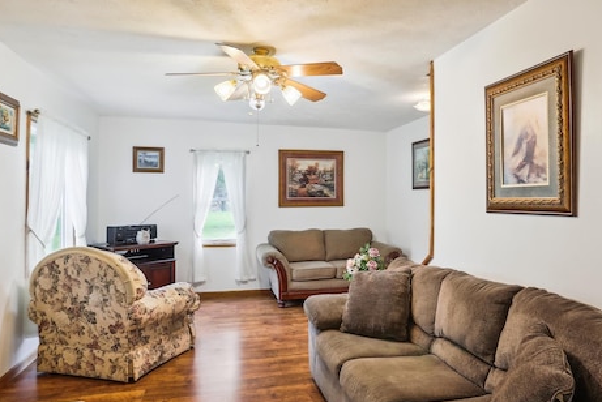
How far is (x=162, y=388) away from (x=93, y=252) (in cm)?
113

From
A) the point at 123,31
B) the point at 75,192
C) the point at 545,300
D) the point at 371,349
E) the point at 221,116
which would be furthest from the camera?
the point at 221,116

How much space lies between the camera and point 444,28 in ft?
9.00

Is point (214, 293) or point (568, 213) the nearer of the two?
point (568, 213)

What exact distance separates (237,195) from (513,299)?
15.3 feet

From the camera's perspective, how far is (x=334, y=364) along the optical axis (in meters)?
2.40

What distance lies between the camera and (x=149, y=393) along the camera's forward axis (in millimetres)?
3022

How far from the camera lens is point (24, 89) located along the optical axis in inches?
145

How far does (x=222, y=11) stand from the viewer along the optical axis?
2.61 meters

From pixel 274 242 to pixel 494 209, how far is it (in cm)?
391

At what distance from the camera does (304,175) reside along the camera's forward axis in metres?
6.51

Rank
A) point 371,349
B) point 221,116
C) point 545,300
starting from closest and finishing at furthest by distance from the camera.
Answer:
point 545,300
point 371,349
point 221,116

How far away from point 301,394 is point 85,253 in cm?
190

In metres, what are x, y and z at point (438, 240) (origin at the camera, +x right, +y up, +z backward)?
(1.09, -0.32, -3.23)

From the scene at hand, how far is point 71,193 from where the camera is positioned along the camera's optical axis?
14.9 ft

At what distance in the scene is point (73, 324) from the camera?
334 cm

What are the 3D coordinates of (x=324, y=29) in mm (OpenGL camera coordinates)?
(164, 1122, -2835)

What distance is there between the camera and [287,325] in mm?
4640

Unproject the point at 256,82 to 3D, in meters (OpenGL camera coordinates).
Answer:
(-0.31, 0.84, -3.10)

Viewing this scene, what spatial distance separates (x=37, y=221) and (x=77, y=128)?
1341 mm

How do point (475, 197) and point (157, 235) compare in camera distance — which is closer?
point (475, 197)

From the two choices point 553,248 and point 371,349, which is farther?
point 371,349

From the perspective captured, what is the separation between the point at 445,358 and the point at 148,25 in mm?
2735
